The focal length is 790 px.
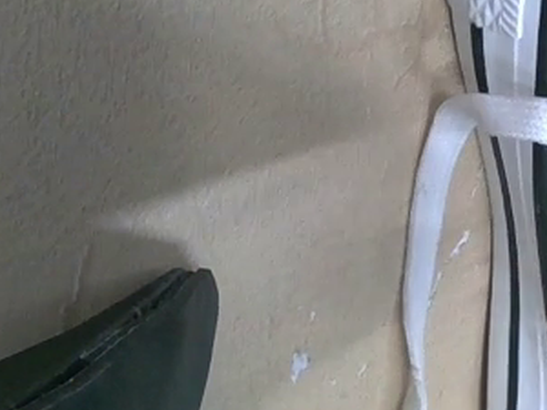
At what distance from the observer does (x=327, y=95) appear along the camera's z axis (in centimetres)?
16.0

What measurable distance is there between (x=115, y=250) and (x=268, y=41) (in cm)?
4.7

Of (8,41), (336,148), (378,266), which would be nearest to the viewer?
(8,41)

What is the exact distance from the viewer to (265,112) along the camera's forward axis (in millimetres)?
153

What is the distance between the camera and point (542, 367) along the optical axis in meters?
0.214

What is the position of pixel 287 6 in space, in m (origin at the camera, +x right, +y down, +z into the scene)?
(0.003, -0.037, 0.146)

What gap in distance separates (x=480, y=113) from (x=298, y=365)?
7.2 centimetres

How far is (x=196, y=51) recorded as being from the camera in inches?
5.49

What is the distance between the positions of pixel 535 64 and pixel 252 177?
2.46 inches

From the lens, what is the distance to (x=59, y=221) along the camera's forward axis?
0.138 metres

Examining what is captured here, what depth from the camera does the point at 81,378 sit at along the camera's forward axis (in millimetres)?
96

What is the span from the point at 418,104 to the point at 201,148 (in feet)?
0.180

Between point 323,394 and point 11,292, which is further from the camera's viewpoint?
point 323,394

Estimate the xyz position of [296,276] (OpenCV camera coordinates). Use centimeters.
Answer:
(0.6, 1.5, 17.5)

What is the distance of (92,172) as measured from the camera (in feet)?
0.452

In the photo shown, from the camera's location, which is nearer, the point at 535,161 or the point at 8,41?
the point at 8,41

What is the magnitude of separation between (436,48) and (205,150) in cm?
6.0

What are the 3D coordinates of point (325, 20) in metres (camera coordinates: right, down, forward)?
(0.010, -0.036, 0.152)

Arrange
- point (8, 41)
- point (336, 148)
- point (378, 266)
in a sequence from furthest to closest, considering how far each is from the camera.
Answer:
1. point (378, 266)
2. point (336, 148)
3. point (8, 41)

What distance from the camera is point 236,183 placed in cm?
15.6

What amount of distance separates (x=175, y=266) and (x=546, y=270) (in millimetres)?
91

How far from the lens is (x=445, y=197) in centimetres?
19.2

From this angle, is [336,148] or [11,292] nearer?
[11,292]
